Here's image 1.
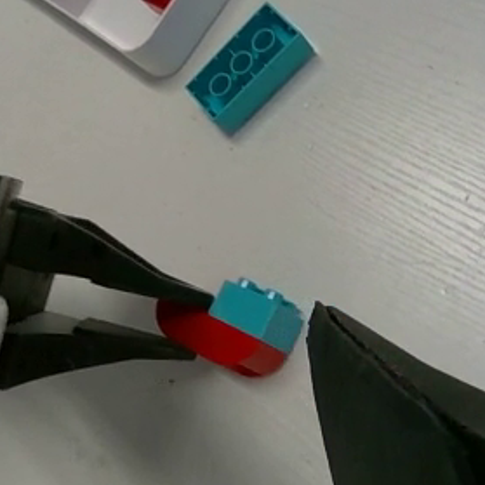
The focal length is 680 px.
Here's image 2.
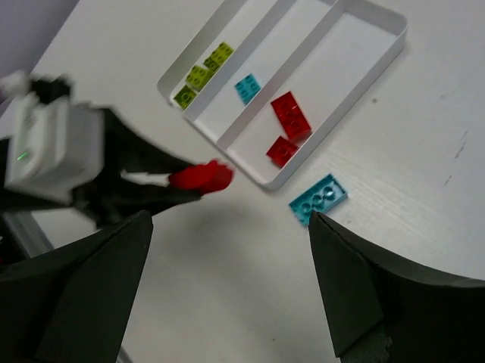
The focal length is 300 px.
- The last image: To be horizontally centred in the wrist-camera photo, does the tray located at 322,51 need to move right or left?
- left
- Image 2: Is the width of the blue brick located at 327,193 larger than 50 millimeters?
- no
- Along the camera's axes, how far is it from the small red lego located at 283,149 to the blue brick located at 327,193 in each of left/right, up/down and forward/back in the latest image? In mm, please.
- right by 50 millimeters; down by 55 millimeters; back by 22 millimeters
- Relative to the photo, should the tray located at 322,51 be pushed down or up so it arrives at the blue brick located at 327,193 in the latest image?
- down
